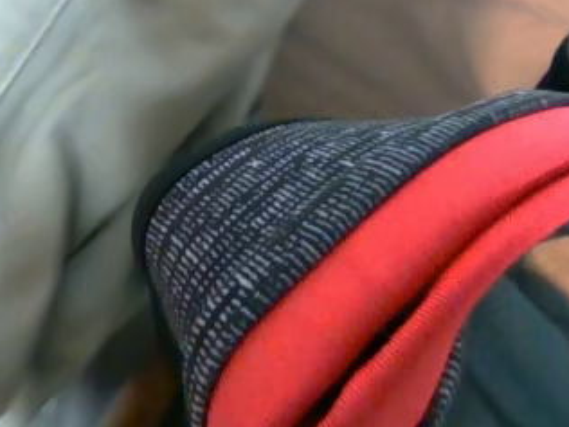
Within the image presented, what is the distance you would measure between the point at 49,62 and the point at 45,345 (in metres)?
0.064

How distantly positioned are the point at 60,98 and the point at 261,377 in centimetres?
8.5

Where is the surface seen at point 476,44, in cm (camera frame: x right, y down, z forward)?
(8.5, -7.6, 26.8)

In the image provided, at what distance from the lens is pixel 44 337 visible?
0.410 feet

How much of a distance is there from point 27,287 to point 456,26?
0.722ft

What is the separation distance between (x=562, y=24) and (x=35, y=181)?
0.261 metres

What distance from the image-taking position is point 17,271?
117 mm

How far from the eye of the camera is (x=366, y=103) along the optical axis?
0.801ft

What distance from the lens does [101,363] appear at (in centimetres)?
17.1

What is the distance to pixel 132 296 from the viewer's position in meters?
0.141

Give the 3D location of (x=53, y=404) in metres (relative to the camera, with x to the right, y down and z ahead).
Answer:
(-0.066, 0.055, 0.163)

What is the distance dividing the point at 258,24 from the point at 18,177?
7.2 centimetres

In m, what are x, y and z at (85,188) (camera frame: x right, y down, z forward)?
(-0.045, -0.006, 0.129)

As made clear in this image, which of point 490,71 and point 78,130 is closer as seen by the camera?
point 78,130

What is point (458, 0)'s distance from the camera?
268 mm

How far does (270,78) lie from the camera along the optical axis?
0.231m

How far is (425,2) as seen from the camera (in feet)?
0.860

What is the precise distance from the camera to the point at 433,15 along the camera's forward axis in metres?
0.262

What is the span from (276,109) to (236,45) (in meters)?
0.083
